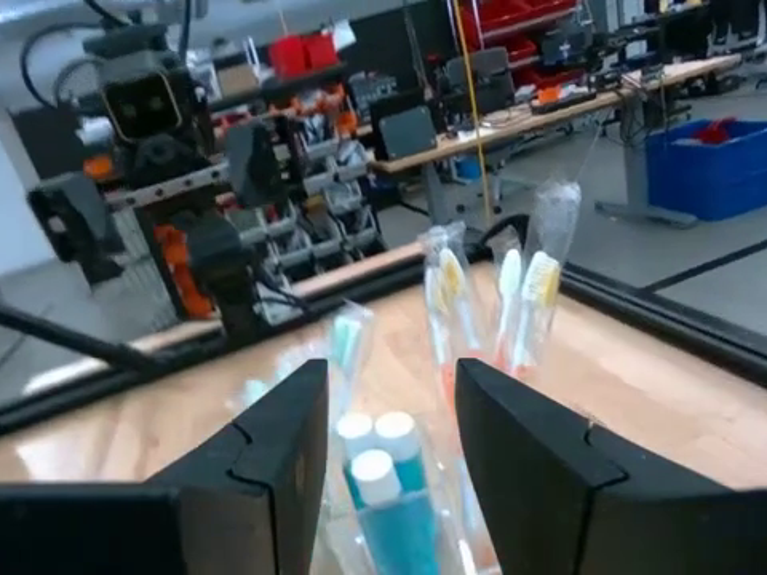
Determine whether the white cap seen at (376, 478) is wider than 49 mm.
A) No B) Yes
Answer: A) No
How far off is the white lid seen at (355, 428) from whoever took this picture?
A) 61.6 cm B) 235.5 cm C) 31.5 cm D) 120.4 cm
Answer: C) 31.5 cm
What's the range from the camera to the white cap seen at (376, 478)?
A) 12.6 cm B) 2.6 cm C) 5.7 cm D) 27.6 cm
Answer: D) 27.6 cm
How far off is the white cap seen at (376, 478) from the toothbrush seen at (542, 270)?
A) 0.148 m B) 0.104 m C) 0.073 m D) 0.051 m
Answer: A) 0.148 m
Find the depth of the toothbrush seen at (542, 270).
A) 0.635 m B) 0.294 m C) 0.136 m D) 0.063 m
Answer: B) 0.294 m
